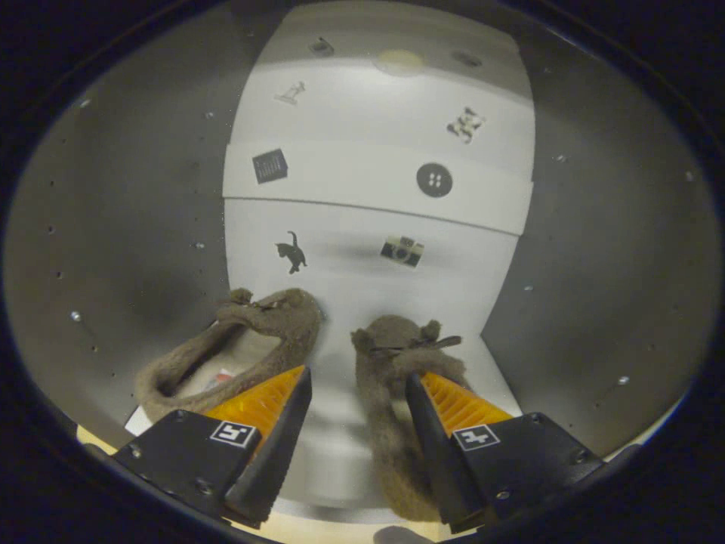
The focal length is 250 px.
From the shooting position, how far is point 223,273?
27.7 centimetres

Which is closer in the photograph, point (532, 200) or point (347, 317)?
point (532, 200)

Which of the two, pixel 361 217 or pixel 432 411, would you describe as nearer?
pixel 432 411

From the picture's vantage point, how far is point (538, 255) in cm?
21.2

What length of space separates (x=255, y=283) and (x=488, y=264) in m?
0.287

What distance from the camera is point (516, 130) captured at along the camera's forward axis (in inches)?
7.83

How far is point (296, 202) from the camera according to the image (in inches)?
9.86

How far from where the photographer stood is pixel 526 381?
0.186 meters

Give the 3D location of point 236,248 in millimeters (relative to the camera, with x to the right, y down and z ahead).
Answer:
(-152, -34, 272)

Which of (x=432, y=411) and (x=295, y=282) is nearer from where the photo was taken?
(x=432, y=411)

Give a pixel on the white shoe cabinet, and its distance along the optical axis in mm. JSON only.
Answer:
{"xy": [367, 279], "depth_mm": 283}

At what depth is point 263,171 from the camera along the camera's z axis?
0.774ft

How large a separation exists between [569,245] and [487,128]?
16.7 centimetres

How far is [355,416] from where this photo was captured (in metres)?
0.170

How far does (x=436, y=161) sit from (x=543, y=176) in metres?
0.124

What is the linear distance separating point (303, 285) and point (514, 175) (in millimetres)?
291

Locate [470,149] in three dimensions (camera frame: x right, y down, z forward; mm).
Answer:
(115, -151, 218)

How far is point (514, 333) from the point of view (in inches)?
9.17
